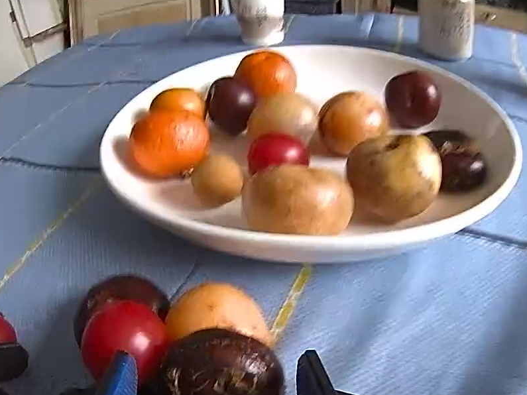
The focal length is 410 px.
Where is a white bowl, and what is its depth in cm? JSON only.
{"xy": [327, 70], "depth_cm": 30.5}
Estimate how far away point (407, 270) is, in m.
0.174
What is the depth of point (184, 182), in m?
0.233
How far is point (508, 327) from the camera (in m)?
0.140
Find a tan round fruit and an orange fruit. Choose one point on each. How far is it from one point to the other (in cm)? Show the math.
Tan round fruit: pixel (213, 303), depth ≈ 14.4 cm
Orange fruit: pixel (169, 142), depth ≈ 21.4 cm
Offset across the image ≈ 8.3 cm
Depth offset = 21.4 - 14.4 = 7.0 cm
Straight-line distance = √(offset across the image² + depth offset²) = √(8.3² + 7.0²) = 10.9 cm
